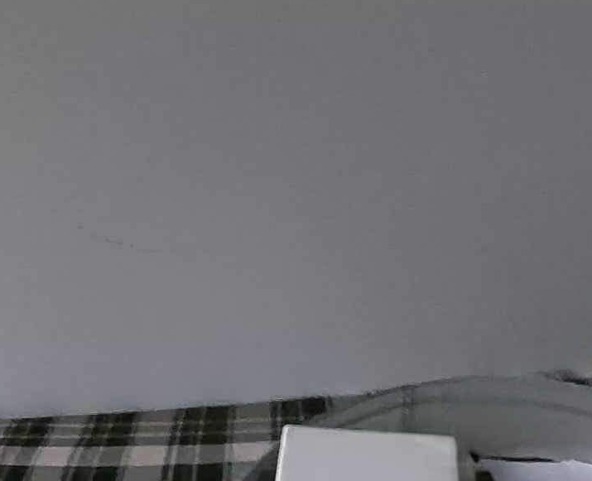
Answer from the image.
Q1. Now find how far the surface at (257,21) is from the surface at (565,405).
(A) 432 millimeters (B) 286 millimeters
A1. B

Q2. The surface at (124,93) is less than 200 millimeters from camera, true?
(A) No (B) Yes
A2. A

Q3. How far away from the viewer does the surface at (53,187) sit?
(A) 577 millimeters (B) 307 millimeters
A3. B

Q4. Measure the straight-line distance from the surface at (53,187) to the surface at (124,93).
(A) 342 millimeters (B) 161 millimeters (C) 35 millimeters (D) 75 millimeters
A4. D

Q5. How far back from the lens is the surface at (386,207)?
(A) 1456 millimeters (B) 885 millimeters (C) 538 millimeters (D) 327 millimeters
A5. D

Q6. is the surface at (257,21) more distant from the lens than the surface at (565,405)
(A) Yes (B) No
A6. A

